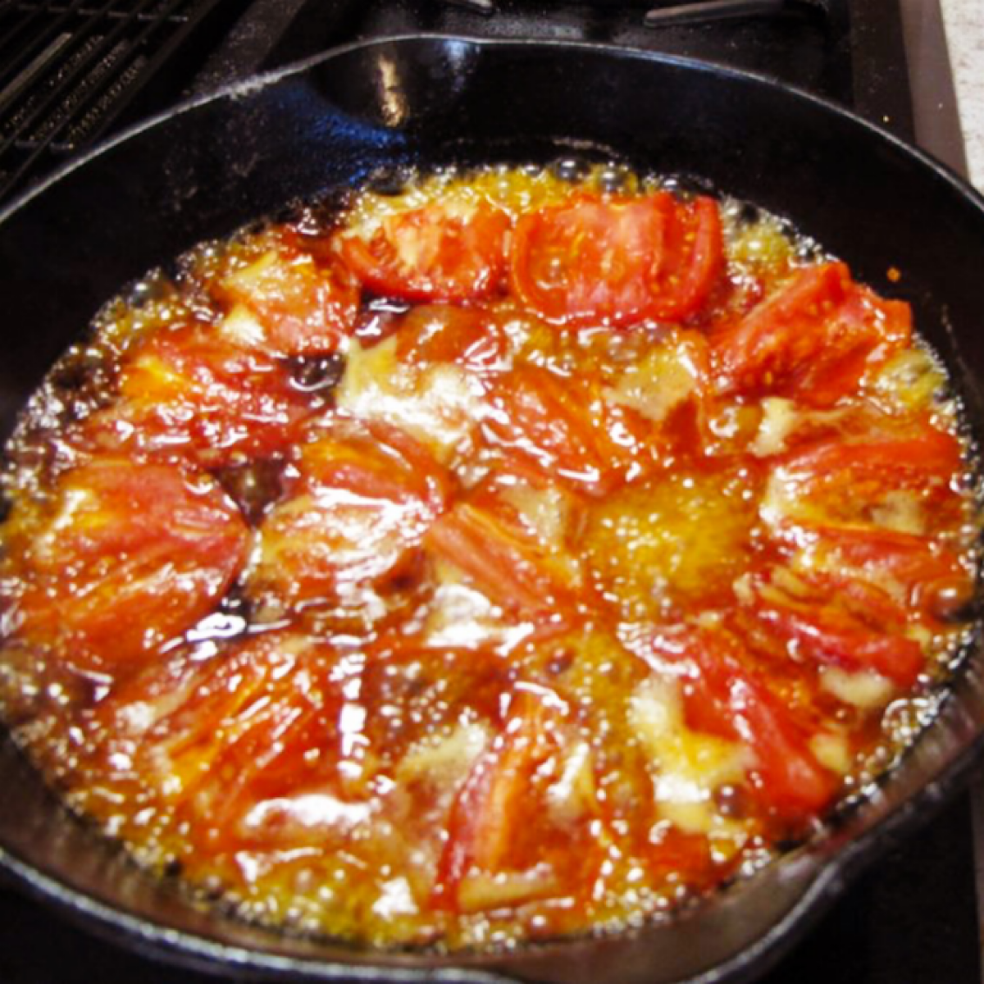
Is the gap between the camera and the red tomato slice seen at column 240, row 743 smaller than 20 centimeters?
Options: No | Yes
No
is the spot at pixel column 364, row 377 further away than 25 centimeters from cam
Options: No | Yes
Yes
does the spot at pixel column 448, row 738 sit further than 82 centimeters away from the lens
Options: Yes | No
No
Tell me the distance from the viewpoint to the spot at pixel column 414, row 430.
Options: 78.4 centimeters | 43.6 centimeters
43.6 centimeters
The spot at pixel column 502, row 824 — depth?
Options: 16.8 centimeters | 36.2 centimeters | 7.8 centimeters
36.2 centimeters
how far the spot at pixel column 414, row 430 from the red tomato slice seen at column 240, row 743
Options: 21.9 centimeters | 47.9 centimeters | 10.1 centimeters
10.1 centimeters
How far does the spot at pixel column 448, row 738 sit from the spot at pixel column 364, row 377?
Options: 6.4 centimeters | 11.4 centimeters | 3.6 centimeters
11.4 centimeters
